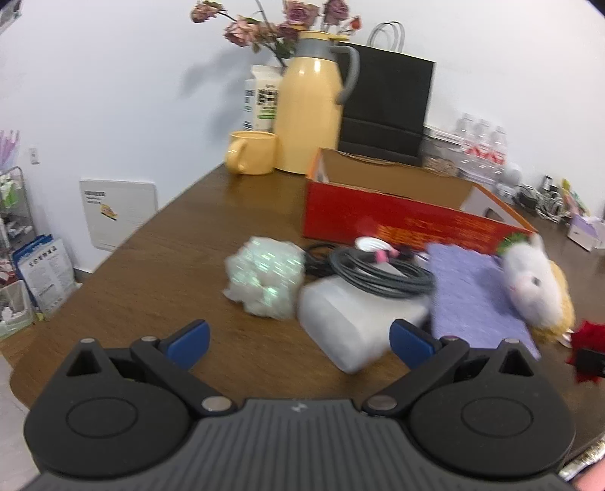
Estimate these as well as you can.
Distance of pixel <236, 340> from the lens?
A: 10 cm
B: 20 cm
B
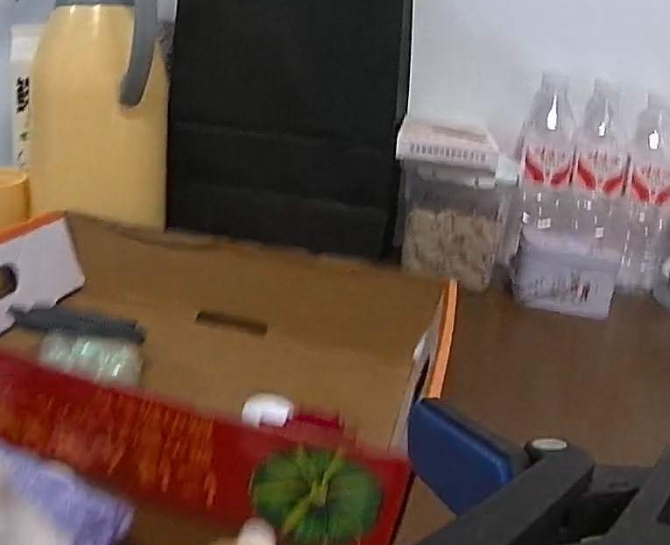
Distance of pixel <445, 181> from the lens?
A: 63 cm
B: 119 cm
A
